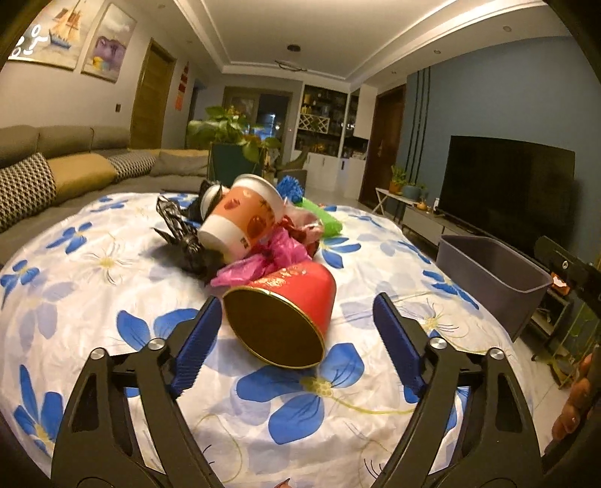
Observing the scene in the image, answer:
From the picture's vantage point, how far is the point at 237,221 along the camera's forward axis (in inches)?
8.90

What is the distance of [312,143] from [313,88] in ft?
4.290

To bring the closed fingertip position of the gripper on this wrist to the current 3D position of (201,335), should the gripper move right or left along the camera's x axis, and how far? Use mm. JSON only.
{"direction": "left", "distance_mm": 39}

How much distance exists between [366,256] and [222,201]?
206 mm

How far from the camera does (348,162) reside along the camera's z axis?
444.7cm

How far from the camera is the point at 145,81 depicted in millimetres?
1899

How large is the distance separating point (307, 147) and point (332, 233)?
15.765 feet

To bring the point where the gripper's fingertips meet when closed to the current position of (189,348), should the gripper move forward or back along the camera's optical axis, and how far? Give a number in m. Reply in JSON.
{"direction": "back", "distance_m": 0.061}

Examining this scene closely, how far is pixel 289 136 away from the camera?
15.180ft

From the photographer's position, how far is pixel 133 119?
197.5cm

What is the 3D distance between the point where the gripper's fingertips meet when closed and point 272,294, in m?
0.023

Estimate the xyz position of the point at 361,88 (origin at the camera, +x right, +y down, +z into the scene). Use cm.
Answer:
(127.0, -304.7, 374.8)

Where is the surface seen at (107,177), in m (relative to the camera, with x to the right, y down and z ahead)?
(-1.381, -0.458, 1.187)

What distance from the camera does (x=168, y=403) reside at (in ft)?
0.137

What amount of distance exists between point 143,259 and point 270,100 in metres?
5.139

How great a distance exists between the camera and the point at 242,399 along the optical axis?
0.121 m

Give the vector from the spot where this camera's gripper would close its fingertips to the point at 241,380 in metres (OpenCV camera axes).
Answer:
(-0.039, 0.062, 0.003)

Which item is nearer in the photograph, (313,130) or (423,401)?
(423,401)

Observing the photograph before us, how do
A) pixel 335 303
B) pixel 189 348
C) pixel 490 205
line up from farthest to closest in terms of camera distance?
pixel 490 205, pixel 335 303, pixel 189 348

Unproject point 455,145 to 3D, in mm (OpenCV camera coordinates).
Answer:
(1570, -952, 1755)

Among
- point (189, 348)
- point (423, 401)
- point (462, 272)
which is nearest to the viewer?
point (423, 401)

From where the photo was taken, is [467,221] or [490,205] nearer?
[490,205]

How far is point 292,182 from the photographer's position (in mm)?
409

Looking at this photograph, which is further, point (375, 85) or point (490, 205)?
point (375, 85)

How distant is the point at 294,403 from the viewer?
0.124 m

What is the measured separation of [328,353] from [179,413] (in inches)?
5.66

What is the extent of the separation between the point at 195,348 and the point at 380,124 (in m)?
4.589
